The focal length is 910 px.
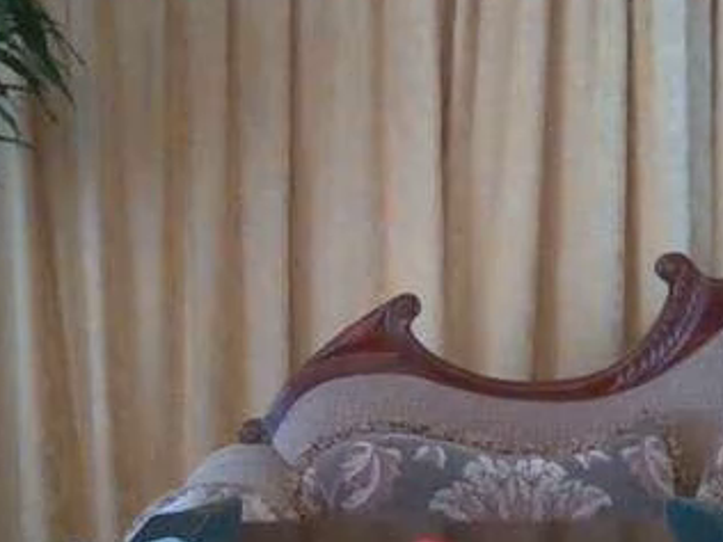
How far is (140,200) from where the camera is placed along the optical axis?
2.415m

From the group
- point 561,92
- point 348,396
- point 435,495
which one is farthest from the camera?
point 561,92

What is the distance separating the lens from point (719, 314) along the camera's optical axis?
5.956 feet

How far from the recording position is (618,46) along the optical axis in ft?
7.543

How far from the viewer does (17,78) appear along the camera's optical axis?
2398 mm

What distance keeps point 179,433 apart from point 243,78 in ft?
3.147

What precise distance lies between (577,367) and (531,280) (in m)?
0.260

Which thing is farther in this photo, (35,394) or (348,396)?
(35,394)

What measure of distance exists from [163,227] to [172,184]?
0.384ft

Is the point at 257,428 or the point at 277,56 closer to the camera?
the point at 257,428

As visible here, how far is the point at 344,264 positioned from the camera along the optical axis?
2.406 metres

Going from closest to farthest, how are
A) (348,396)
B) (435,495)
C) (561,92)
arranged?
1. (435,495)
2. (348,396)
3. (561,92)

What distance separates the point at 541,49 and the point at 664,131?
1.253ft

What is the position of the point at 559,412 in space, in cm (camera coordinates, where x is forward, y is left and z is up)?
(175.7, -39.3, -28.2)

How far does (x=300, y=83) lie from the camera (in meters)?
2.383

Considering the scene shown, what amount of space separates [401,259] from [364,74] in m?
0.492

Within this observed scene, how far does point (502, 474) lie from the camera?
5.201 feet

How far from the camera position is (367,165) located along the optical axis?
2386 mm

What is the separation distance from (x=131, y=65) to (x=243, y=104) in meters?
0.308

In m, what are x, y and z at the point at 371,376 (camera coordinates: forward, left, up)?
(1.826, -0.023, -0.215)

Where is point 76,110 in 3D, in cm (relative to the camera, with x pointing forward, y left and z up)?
(241.2, 74.0, 41.6)

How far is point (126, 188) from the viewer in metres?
2.415

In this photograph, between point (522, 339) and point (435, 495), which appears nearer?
point (435, 495)
